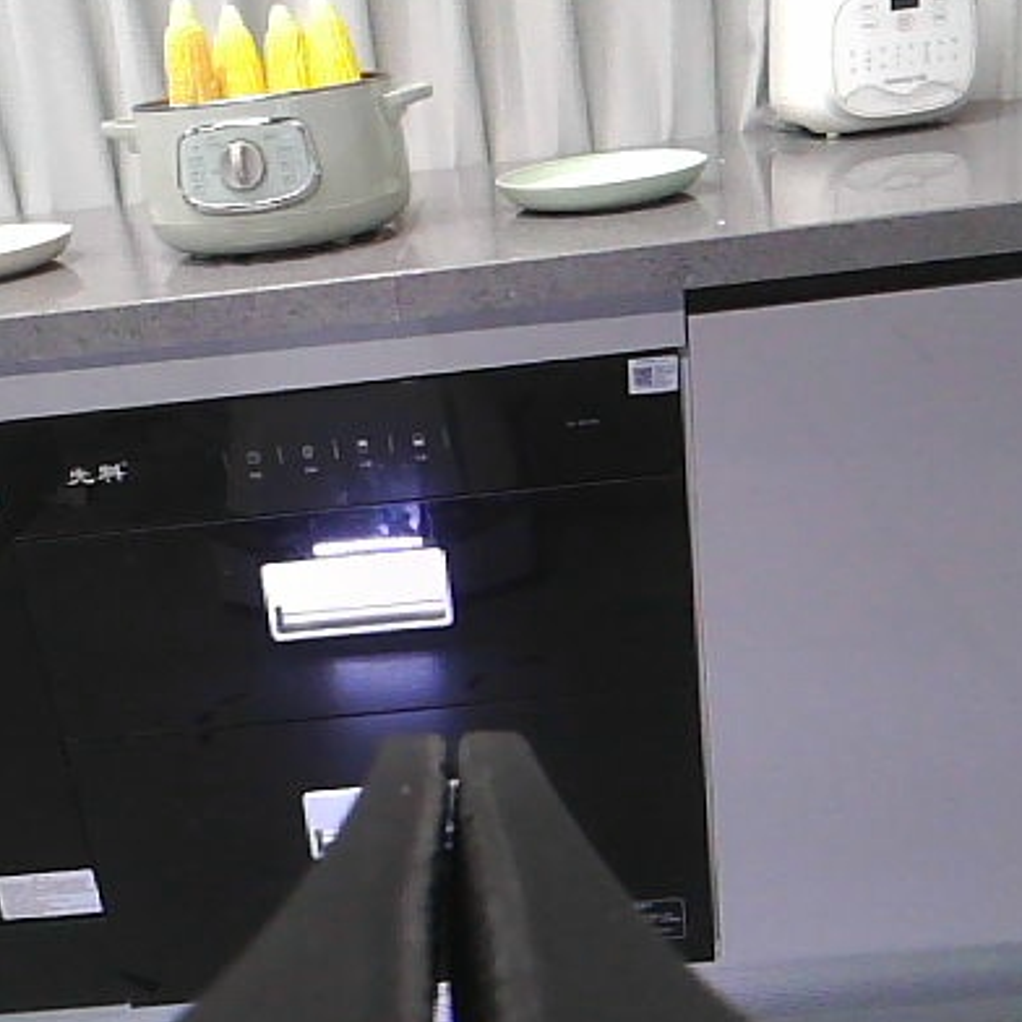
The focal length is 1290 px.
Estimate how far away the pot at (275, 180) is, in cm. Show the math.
Real size ≈ 12.3 cm
Edge pixels: (265, 95), (284, 245)
Apparent size = sqrt((284 - 265)^2 + (245 - 95)^2) = 151 px
Depth = focal length * real size / apparent size = 1290 * 12.3 / 151 = 105.1 cm
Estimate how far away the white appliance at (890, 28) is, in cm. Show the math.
Real size ≈ 21.3 cm
Edge pixels: (770, 28), (976, 28)
Apparent size = 976 - 770 = 206 px
Depth = focal length * real size / apparent size = 1290 * 21.3 / 206 = 133.4 cm
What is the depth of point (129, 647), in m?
1.171
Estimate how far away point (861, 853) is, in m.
1.231
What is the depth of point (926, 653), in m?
1.142
